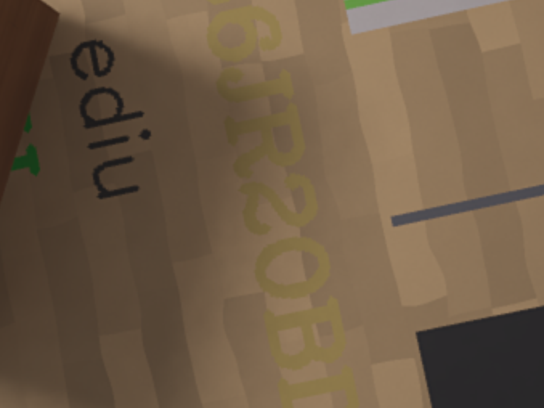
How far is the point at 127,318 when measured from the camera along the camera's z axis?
0.230 meters

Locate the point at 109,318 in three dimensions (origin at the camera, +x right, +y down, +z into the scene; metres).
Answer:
(-0.036, 0.026, 0.230)

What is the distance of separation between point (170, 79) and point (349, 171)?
0.149 feet

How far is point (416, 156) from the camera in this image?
0.225 m

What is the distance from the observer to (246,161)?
22.8cm

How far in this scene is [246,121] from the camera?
0.228 meters

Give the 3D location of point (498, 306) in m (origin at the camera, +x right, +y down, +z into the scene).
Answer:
(0.050, 0.022, 0.222)

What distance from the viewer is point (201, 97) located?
230 mm

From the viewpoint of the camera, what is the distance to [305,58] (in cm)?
22.8

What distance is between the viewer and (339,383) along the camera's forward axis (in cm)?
22.5

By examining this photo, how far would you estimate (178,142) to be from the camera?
23.0 cm

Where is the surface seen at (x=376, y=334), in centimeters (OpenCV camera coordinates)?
(2.3, 2.9, 22.4)

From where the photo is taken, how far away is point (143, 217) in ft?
0.755
